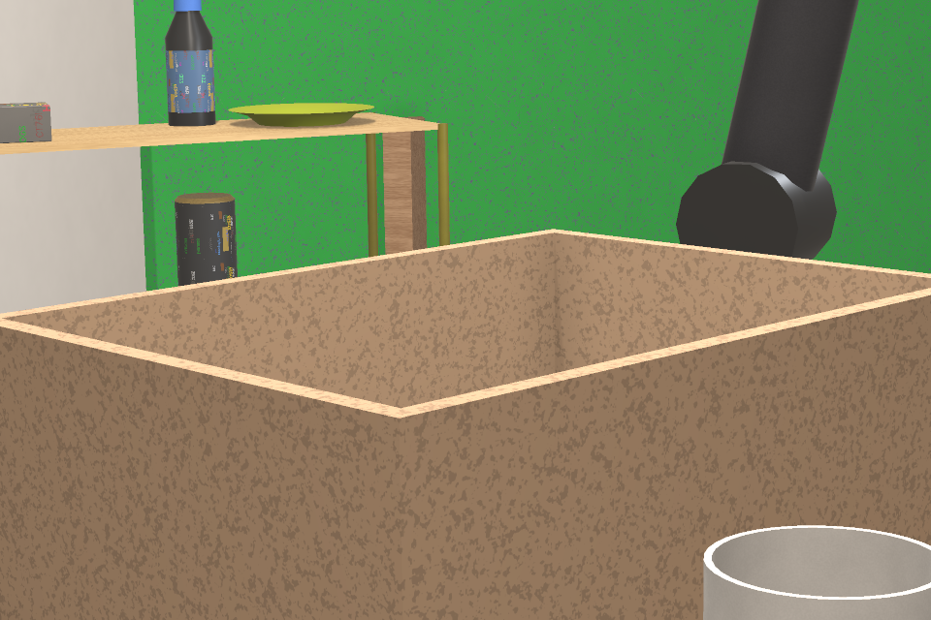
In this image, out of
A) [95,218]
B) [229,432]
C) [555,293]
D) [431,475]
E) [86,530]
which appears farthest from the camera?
[95,218]

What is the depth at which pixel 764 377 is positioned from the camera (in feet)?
2.791

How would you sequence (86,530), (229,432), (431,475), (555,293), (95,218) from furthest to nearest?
(95,218) > (555,293) > (86,530) > (229,432) > (431,475)

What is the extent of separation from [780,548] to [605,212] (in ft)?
10.496

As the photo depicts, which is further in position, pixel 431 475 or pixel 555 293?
pixel 555 293

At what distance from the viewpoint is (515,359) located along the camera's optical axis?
45.65 inches

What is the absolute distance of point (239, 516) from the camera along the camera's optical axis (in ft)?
2.552

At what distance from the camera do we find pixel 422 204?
147.20 inches

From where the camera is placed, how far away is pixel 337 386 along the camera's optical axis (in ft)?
3.487

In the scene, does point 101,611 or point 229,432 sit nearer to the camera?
point 229,432

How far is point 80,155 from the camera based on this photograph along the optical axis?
2.524 metres

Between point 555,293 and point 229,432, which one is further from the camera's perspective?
point 555,293

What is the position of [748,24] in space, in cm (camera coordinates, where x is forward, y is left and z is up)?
(403.5, -58.5, 59.1)

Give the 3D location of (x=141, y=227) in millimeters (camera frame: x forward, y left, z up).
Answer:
(2725, 453, 116)

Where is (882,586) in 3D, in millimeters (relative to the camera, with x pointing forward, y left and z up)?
(762, -163, -108)

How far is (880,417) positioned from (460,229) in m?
2.905

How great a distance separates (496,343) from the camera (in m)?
1.146

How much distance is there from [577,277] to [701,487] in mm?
348

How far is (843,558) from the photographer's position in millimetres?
768

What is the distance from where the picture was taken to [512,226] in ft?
12.661

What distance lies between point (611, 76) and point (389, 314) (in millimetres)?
2883

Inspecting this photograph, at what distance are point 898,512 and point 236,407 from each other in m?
0.349

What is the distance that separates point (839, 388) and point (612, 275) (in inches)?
10.60
